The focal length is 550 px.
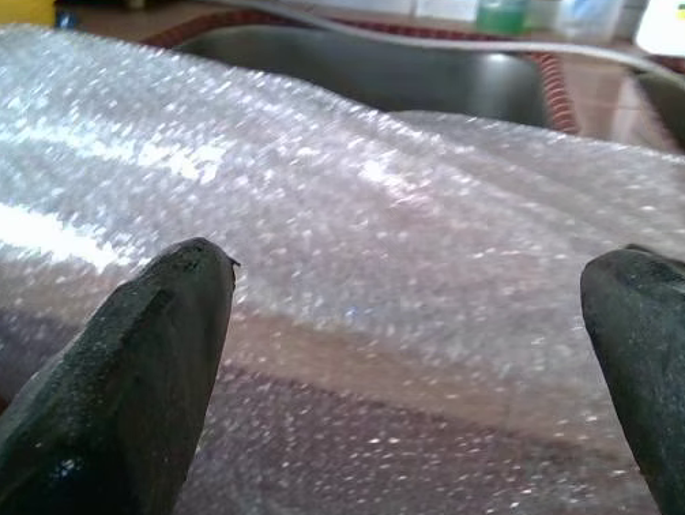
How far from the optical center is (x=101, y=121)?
30.4 centimetres

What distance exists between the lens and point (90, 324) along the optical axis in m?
0.07

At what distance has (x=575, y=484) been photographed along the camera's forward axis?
243 mm

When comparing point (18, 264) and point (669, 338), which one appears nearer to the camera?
point (669, 338)

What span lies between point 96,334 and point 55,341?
27.5cm

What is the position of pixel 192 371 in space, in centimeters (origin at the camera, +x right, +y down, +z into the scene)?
(-2.2, 1.7, 8.2)

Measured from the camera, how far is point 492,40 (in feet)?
2.04

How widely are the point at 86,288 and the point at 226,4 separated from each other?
0.55m

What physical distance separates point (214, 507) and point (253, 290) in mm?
266

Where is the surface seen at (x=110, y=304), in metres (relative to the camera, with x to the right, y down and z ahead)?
(-0.032, 0.006, 0.075)

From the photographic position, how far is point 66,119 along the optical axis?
0.31m

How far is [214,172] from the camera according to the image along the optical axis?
0.882ft

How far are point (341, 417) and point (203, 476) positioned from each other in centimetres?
17.5

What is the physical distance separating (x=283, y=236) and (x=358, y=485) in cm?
15.6

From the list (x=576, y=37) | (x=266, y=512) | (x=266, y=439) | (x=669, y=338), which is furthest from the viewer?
(x=576, y=37)

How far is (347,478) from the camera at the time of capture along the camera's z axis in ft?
1.01

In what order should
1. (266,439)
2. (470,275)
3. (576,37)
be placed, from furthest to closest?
(576,37)
(266,439)
(470,275)

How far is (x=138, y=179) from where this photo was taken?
267mm

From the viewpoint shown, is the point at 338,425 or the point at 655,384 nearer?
the point at 655,384

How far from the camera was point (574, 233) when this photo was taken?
24.5cm

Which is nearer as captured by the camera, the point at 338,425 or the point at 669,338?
the point at 669,338

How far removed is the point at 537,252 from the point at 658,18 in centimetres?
51.5

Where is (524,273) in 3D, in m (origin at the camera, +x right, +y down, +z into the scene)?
(0.077, 0.006, 0.227)
